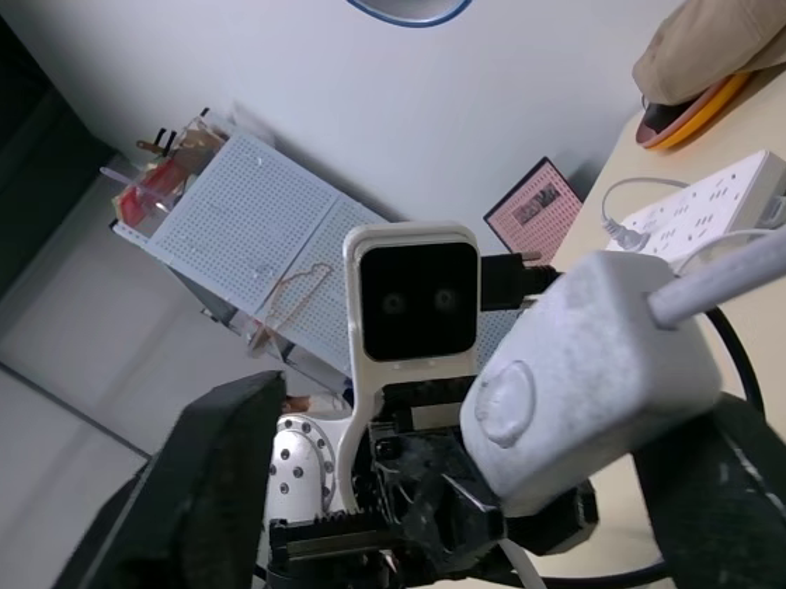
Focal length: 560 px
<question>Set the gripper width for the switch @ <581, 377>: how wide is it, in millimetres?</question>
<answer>24 mm</answer>
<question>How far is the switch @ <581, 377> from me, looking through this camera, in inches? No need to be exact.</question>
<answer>3 in</answer>
